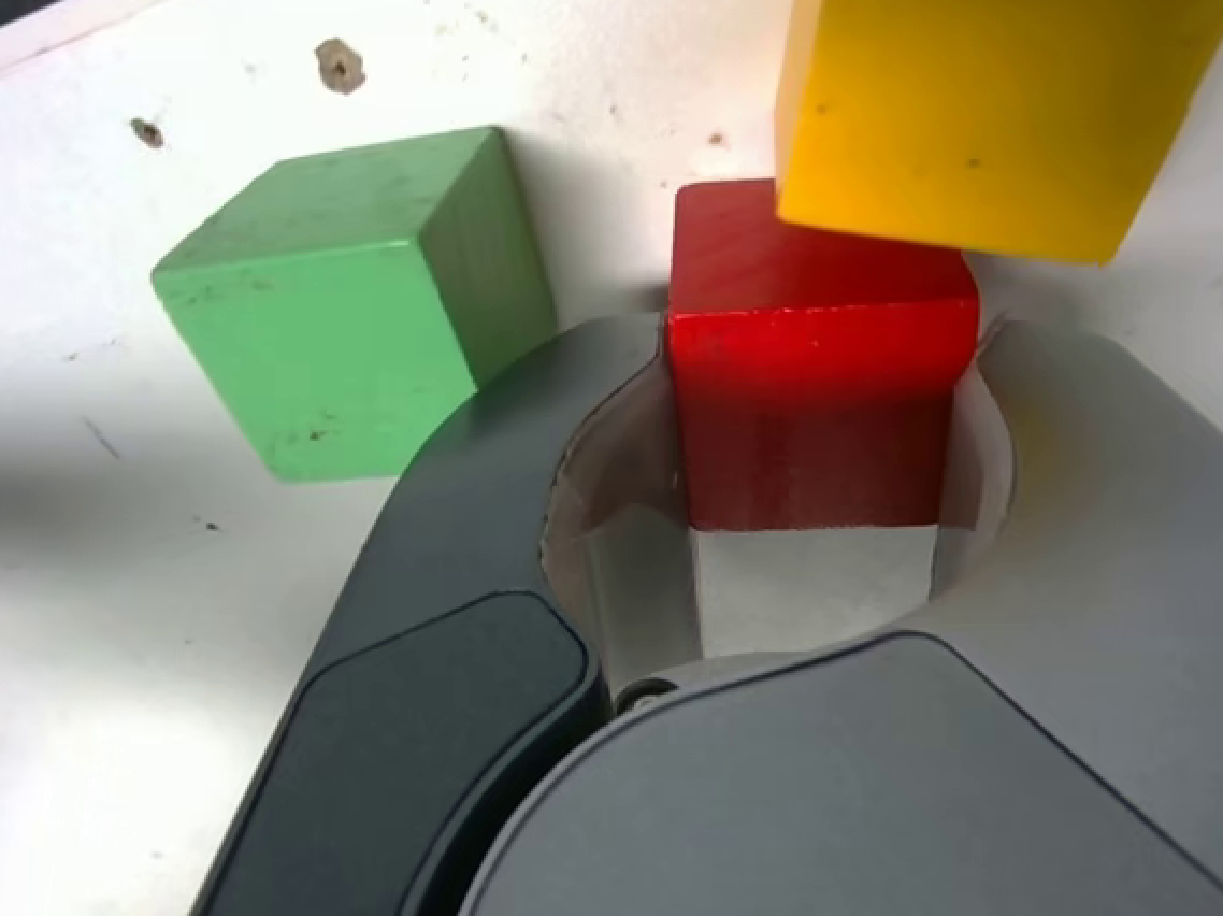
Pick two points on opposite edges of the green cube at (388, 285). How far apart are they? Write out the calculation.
Physical size ≈ 5.5 cm
Endpoints: (220, 394), (523, 198)
Size in the image = √((523 − 220)² + (394 − 198)²) = 361 px
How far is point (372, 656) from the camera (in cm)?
7.2
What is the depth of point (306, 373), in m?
0.12
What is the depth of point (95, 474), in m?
0.20
